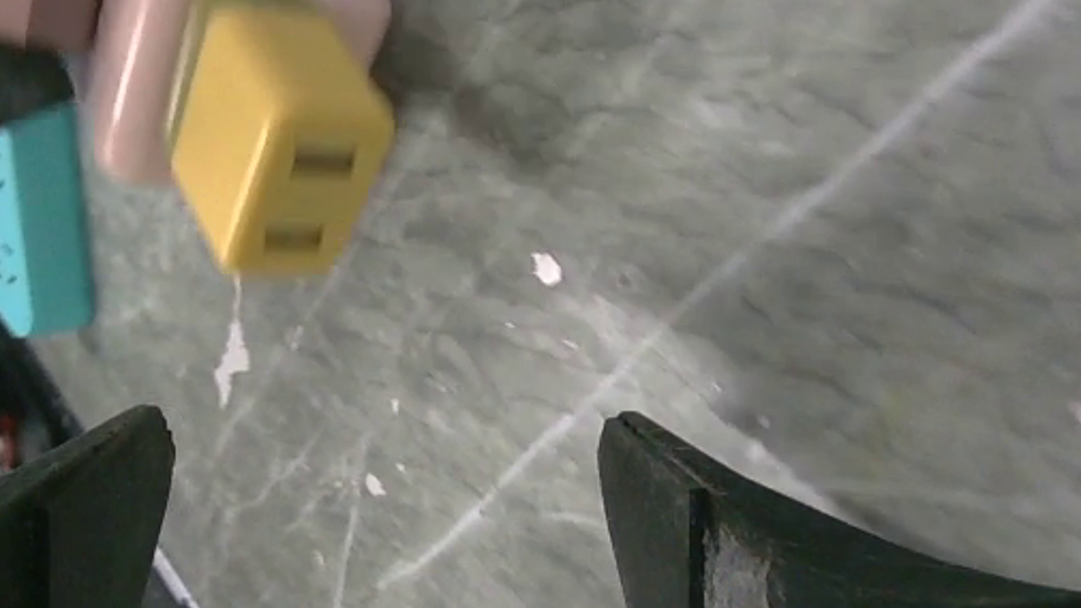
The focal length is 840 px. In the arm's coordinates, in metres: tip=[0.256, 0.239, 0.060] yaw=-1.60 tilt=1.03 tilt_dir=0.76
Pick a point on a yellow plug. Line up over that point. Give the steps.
Yellow plug: at (281, 123)
Where the gripper would land: (580, 363)
Gap right in the image ≈ -0.012 m
Gap up in the image ≈ 0.050 m
Image right, in the arm's axes = (cos(yaw), sin(yaw)) = (cos(-1.60), sin(-1.60)) = (-0.029, -1.000)
Image up, in the arm's axes = (-sin(yaw), cos(yaw)) = (1.000, -0.029)
Move = gap right × image right + gap up × image up = -0.012 × (-0.029, -1.000) + 0.050 × (1.000, -0.029) = (0.050, 0.011) m
New position = tip + move = (0.256, 0.239) + (0.050, 0.011) = (0.306, 0.250) m
Length of the move = √(0.050² + 0.011²) = 0.051 m
Already lined up (within 0.02 m)? 0.051 ≥ 0.02, so no
